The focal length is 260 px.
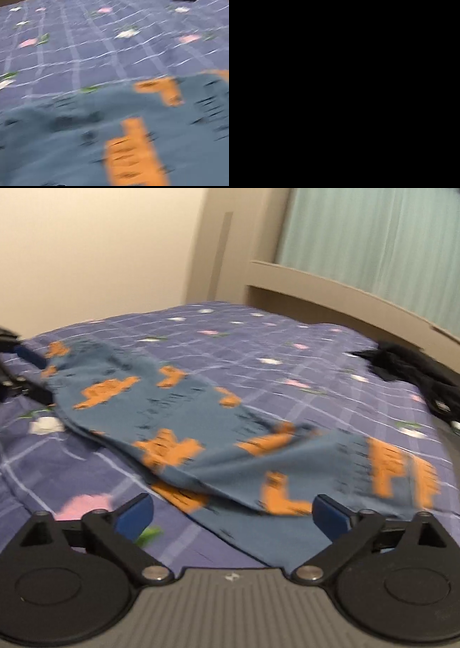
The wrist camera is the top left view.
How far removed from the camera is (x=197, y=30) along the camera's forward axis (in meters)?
0.53

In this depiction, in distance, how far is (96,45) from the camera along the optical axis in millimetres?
523

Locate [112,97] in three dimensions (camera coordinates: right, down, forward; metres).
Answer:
(-0.003, 0.005, 0.279)

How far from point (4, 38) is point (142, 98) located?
52.0 cm

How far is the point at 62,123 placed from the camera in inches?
10.14

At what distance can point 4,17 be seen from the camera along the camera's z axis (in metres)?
0.91

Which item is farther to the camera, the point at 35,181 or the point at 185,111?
the point at 185,111

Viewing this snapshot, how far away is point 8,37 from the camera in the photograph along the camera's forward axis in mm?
654

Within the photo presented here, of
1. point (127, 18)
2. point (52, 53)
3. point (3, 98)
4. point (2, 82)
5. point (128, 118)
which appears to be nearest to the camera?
point (128, 118)

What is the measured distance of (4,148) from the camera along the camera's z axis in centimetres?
22.4

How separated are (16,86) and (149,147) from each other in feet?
0.82

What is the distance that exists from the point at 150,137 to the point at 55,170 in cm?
9.3

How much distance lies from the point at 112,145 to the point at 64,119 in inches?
2.19

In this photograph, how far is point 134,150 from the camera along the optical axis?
23.5 centimetres

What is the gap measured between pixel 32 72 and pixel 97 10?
0.43m

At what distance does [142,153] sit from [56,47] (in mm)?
365

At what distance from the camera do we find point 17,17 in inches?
34.11

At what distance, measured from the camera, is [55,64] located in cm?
45.4

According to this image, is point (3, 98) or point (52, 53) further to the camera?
point (52, 53)

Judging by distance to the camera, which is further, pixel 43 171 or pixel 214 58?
pixel 214 58

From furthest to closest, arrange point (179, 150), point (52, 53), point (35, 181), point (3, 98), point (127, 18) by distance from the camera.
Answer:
point (127, 18)
point (52, 53)
point (3, 98)
point (179, 150)
point (35, 181)

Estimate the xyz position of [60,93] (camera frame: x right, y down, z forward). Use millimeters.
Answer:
(-74, 0, 355)

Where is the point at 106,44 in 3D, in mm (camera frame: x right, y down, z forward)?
(-17, -98, 525)
